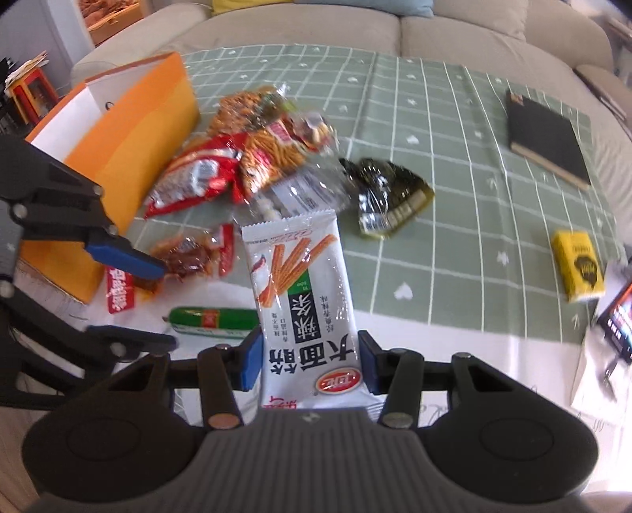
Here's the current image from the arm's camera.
Operator: For this image, determine the depth of the orange box at <130, 130>. Use metres.
Robot: Approx. 0.240 m.
Operator: which one closer to camera, the spot at pixel <251, 351> or the spot at pixel <72, 167>?
Robot: The spot at pixel <251, 351>.
Operator: Which is the far one, the spot at pixel <83, 197> or the spot at pixel <181, 71>?
Robot: The spot at pixel <181, 71>.
Operator: Depth of the spot at pixel <489, 164> from the viewer, in metres?
Robot: Approx. 0.289 m.
